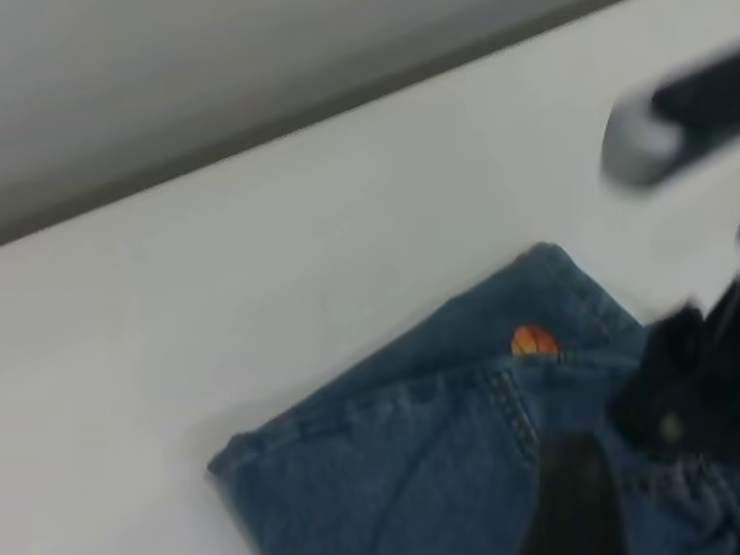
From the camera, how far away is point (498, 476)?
48.7cm

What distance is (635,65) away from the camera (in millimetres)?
687

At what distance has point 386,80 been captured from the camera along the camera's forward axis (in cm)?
73.7

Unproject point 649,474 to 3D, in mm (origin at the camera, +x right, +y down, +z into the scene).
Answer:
(135, 96, 498)

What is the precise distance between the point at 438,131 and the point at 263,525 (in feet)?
0.910

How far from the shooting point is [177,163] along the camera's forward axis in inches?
27.24

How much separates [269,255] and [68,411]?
0.436 feet

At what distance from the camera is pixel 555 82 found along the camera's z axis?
0.668 meters

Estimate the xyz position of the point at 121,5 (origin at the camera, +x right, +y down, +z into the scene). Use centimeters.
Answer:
(-12.6, -13.9, 54.3)

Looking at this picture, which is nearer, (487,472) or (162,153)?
(487,472)

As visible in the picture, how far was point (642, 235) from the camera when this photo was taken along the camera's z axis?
0.621 m

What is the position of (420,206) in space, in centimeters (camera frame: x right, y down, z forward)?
(2.9, -4.2, 60.7)

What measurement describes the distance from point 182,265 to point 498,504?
0.212m

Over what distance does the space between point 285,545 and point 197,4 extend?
0.959ft

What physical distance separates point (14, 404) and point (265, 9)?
257mm

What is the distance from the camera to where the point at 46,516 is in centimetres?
48.6

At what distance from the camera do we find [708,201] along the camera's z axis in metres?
0.642

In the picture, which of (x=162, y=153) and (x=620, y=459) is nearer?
(x=620, y=459)

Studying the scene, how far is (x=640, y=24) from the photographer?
2.315 feet

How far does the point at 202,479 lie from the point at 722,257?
33.5 cm
